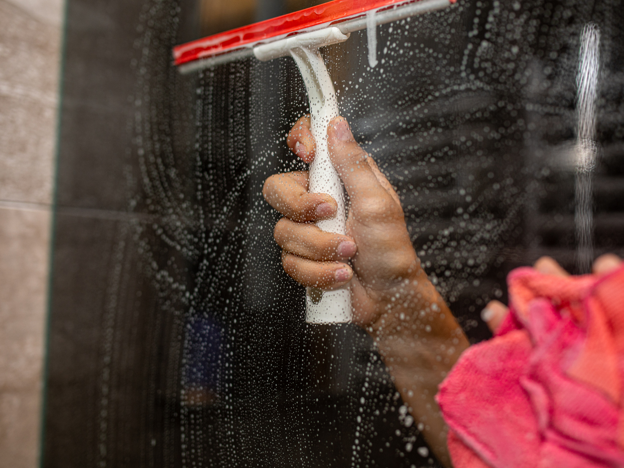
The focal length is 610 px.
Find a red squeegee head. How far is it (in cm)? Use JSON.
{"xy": [320, 15], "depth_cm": 47.0}
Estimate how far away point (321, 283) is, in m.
0.46
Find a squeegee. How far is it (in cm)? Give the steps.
Location: (318, 79)
Endpoints: (308, 319), (333, 0)
Span in pixels = sqrt((333 - 308)^2 + (319 - 0)^2) = 320 px
Real span: about 24.2 cm
Distance = focal length * real span / span in pixels = 610 * 24.2 / 320 = 46.1 cm
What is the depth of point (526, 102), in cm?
36.0
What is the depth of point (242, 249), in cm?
52.7
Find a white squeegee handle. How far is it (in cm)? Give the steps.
Location: (322, 161)
Endpoints: (306, 33), (334, 322)
Span in pixels = sqrt((334 - 306)^2 + (322 - 33)^2) = 290 px
Real span: about 21.9 cm
Distance = focal length * real span / span in pixels = 610 * 21.9 / 290 = 46.1 cm
